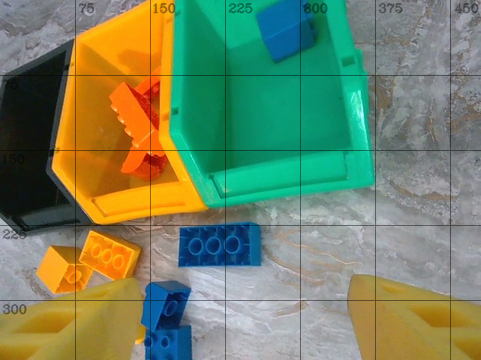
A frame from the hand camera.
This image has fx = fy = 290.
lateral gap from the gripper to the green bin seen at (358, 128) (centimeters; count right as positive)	+6.4
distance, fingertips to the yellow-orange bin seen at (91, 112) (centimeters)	25.3
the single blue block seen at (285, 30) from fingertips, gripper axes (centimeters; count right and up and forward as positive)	(+3.6, +8.1, +19.5)
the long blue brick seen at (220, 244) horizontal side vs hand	left
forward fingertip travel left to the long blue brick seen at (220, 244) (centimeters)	11.1
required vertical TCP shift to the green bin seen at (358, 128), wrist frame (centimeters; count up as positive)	+2.9
